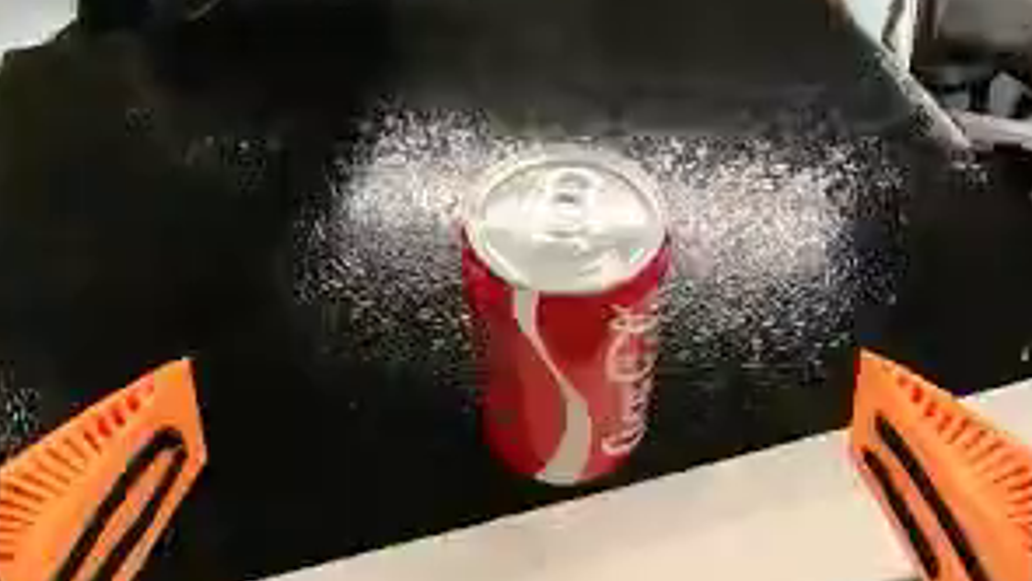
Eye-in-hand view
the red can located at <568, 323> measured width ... 5.0 centimeters
